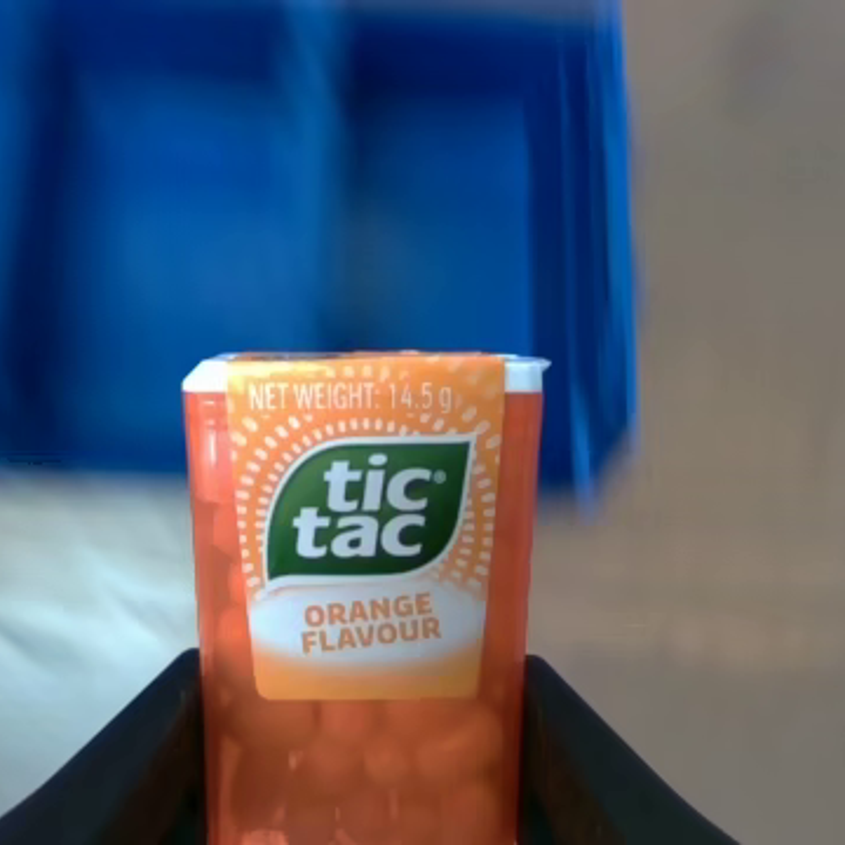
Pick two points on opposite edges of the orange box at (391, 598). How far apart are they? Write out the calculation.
True size ≈ 3.5 cm
Opposite edges: (198, 598), (526, 598)
Size in the image = 526 − 198 = 328 px
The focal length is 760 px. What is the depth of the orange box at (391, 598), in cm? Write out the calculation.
Depth = focal length × true size / size in the image = 760 × 3.5 / 328 = 8.1 cm
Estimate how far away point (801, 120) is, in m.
0.36
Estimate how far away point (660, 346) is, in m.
0.33
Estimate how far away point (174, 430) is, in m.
0.30
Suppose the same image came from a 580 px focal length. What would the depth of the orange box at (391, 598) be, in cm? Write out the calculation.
Depth = focal length × true size / size in the image = 580 × 3.5 / 328 = 6.2 cm
